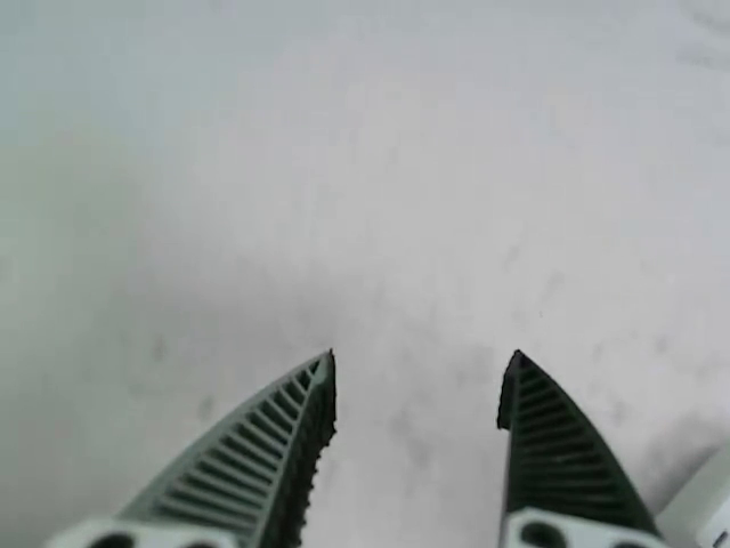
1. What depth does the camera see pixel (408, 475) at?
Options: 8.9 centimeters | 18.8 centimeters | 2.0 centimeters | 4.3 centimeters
18.8 centimeters
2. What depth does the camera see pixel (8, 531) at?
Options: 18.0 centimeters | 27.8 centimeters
18.0 centimeters
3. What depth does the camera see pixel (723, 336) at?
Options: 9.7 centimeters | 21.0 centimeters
21.0 centimeters
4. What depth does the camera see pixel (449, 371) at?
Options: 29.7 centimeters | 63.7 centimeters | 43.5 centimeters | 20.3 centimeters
20.3 centimeters
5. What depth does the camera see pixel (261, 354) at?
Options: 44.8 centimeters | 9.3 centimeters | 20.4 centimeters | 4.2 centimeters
20.4 centimeters
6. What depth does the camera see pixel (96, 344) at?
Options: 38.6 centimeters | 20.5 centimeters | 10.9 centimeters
20.5 centimeters
